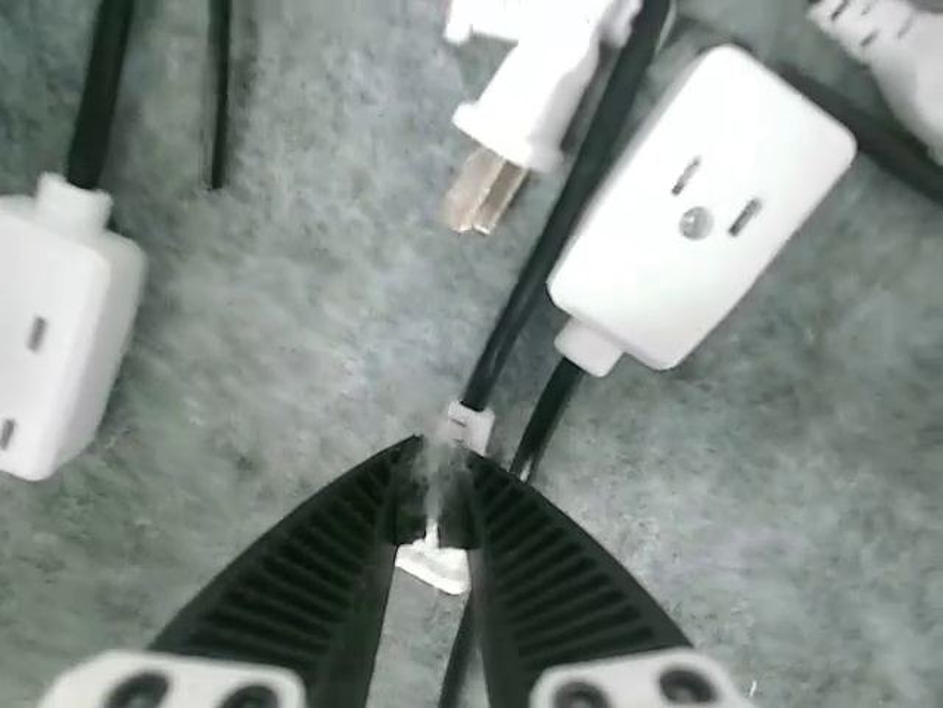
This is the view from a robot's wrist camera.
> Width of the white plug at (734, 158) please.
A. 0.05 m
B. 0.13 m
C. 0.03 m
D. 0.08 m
C
